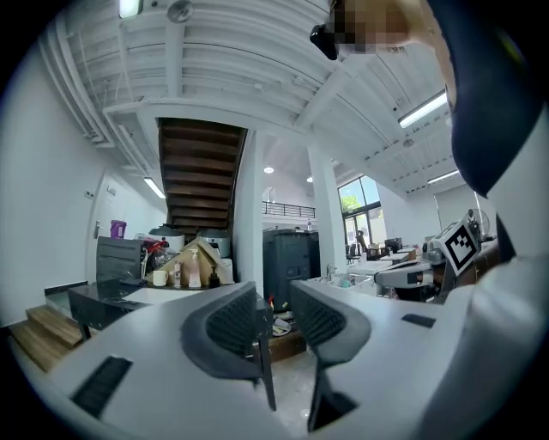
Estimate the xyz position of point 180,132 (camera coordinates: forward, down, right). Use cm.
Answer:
(140.0, -124.8, -134.2)

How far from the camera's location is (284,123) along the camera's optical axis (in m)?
1.47

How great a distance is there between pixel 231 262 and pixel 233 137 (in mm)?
1741

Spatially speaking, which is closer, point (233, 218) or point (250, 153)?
point (250, 153)

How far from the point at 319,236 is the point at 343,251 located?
34.4cm

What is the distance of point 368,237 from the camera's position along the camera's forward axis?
5.38 m

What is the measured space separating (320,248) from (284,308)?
816 millimetres

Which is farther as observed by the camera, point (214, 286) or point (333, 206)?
point (333, 206)

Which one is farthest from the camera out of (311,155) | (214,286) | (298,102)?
(311,155)

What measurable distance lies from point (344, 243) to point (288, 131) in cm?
164.1

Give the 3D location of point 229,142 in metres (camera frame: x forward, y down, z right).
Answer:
(1.750, -1.192, -0.690)

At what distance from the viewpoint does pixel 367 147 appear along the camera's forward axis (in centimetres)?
205.4

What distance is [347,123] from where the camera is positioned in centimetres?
160.1

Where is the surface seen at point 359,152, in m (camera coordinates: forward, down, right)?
(2.224, -1.400, 1.761)

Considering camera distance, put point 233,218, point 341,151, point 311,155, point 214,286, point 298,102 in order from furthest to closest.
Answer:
1. point 233,218
2. point 341,151
3. point 311,155
4. point 298,102
5. point 214,286

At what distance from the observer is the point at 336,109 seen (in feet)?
4.60

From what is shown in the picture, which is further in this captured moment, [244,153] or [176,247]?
[244,153]

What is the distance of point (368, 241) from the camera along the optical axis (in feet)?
17.57

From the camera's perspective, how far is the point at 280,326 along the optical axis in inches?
40.59

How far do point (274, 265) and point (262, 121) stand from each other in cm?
175.2

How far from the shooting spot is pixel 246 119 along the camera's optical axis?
4.490 ft

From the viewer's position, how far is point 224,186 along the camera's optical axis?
2.28 m

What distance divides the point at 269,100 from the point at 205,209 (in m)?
2.23
